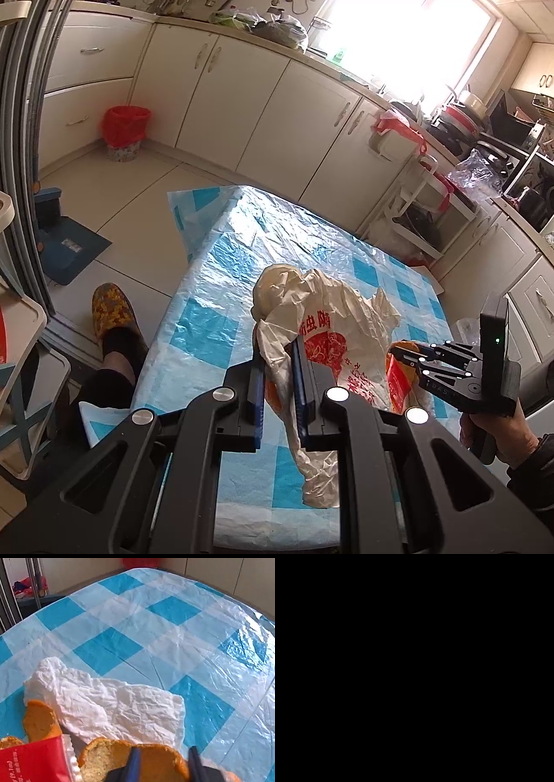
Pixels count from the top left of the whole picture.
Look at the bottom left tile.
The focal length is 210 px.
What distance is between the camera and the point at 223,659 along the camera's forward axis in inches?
8.03

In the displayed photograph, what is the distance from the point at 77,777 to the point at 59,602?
0.880ft

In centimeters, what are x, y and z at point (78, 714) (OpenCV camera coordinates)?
(-4.5, 3.2, 15.0)

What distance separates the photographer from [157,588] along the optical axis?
314 millimetres

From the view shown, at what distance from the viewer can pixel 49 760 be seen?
0.309ft

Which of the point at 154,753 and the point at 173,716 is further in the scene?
the point at 173,716

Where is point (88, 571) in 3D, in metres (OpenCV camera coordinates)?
(-0.327, -0.637, 1.209)

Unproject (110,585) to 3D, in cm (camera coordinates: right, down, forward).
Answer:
(-4.8, -13.9, 32.1)

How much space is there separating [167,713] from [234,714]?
0.06 meters

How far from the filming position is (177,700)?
0.16 meters

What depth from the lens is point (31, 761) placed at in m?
0.09

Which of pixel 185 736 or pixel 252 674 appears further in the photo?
pixel 252 674

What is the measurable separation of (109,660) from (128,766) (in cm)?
13.2

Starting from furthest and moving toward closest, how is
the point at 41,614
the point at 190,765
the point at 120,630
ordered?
the point at 41,614, the point at 120,630, the point at 190,765

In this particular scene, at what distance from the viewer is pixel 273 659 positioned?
20.4cm

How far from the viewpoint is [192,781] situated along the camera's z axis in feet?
0.28

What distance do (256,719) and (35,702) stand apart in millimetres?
179

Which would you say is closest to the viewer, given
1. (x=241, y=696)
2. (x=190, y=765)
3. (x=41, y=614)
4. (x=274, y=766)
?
(x=190, y=765)

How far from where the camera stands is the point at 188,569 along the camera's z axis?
4.060 ft

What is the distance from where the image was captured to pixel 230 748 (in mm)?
139

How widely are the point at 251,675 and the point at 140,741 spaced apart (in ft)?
0.43

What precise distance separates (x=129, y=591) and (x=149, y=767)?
269 mm

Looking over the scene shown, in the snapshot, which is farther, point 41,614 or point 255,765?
point 41,614
